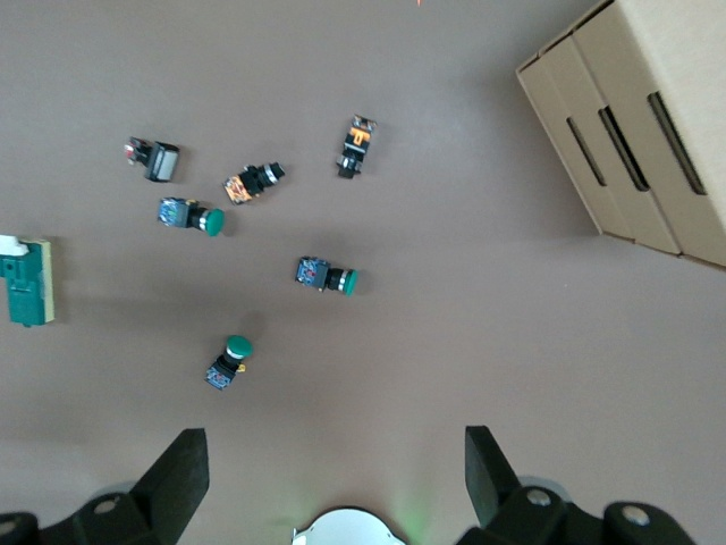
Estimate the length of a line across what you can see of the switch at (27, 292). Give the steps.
Actual size ≈ 12.6 cm
Opposite edges: (24, 239), (29, 326)
Size in pixels = √((29 - 24)² + (326 - 239)²) = 87 px
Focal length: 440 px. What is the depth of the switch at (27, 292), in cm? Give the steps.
Depth = focal length · actual size / size in pixels = 440 · 12.6 / 87 = 63.7 cm
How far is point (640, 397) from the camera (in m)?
0.639
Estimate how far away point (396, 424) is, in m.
0.669
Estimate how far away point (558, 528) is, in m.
0.094
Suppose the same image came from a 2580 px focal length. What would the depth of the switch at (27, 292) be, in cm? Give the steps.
Depth = focal length · actual size / size in pixels = 2580 · 12.6 / 87 = 373.7 cm
